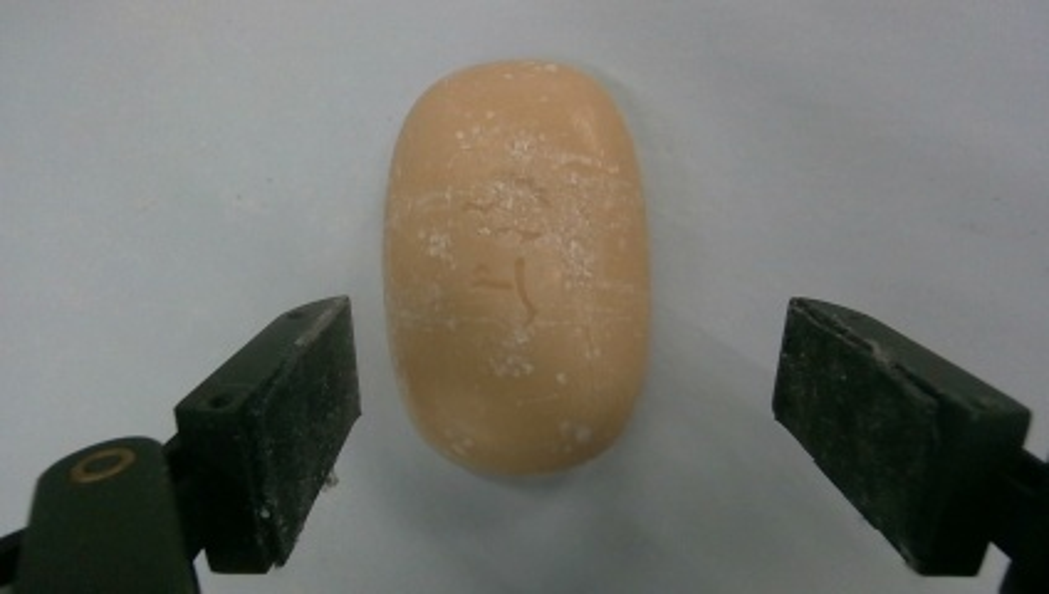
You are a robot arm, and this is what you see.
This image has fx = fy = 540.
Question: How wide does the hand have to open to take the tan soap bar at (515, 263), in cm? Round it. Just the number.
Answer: 5

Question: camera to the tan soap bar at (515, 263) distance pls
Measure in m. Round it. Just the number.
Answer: 0.11

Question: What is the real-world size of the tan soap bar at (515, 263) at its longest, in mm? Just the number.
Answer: 86

